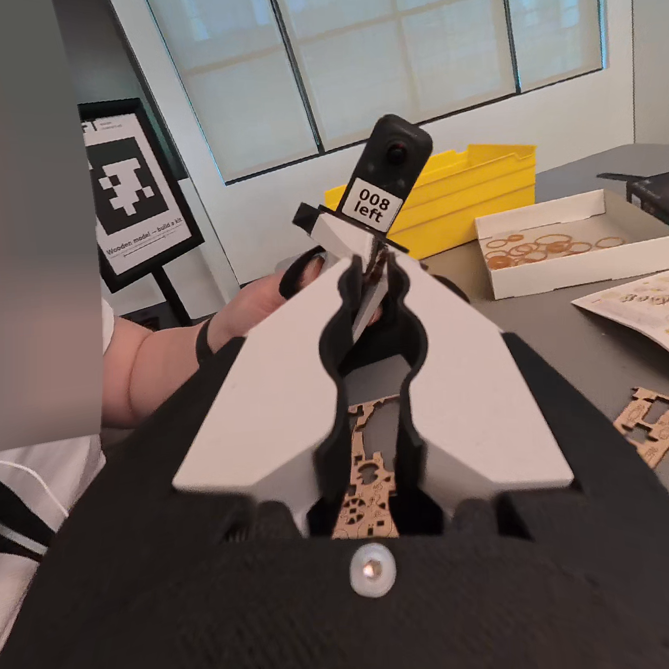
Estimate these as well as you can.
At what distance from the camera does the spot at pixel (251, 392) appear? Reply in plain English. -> The distance between the lens and the spot at pixel (251, 392) is 84 mm.
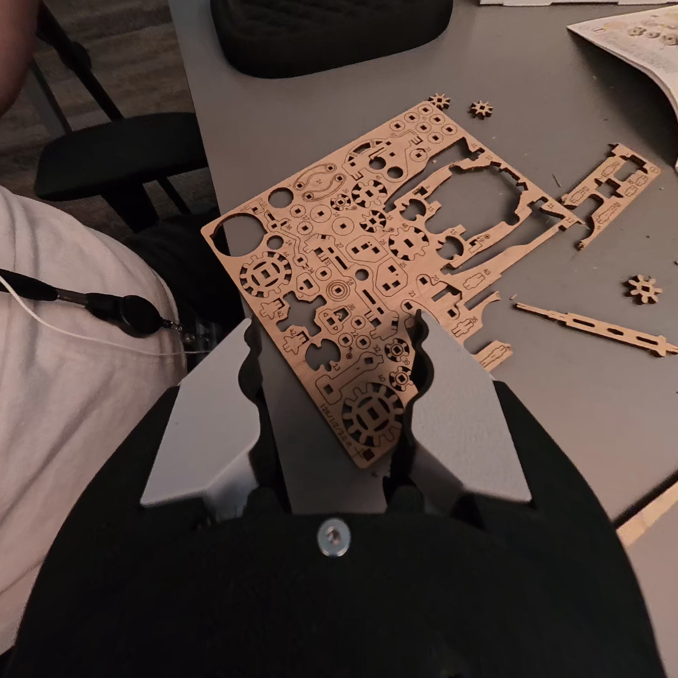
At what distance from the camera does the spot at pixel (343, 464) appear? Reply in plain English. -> The distance between the lens and the spot at pixel (343, 464) is 135 mm.
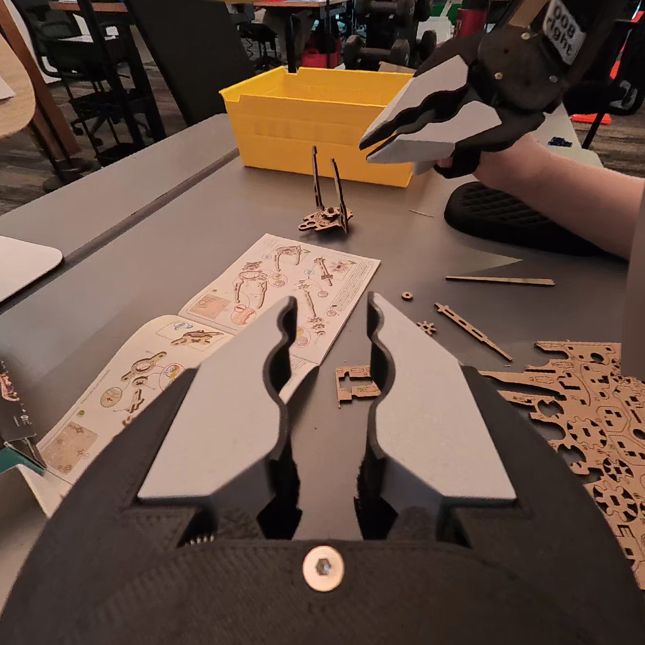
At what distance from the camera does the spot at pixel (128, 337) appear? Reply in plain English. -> The distance between the lens and the spot at pixel (128, 337) is 297 mm.
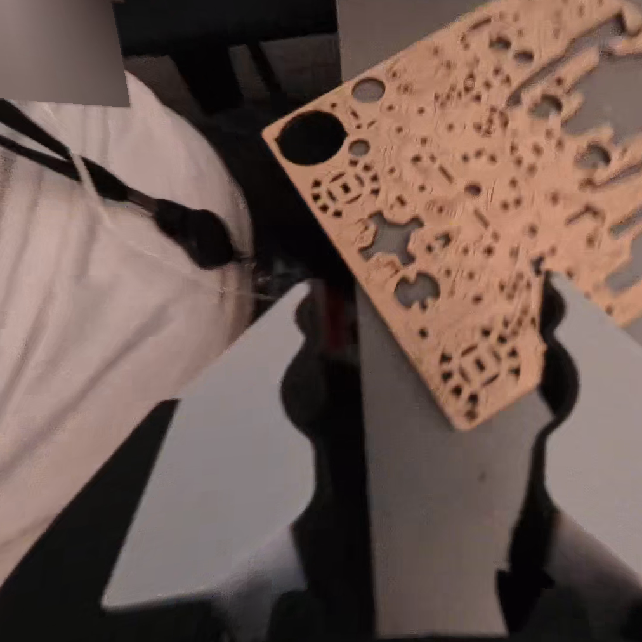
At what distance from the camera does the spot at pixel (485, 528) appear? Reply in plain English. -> The distance between the lens and the spot at pixel (485, 528) is 167 mm.
